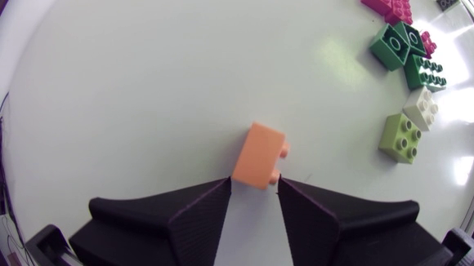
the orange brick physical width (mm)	19
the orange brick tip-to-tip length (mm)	31
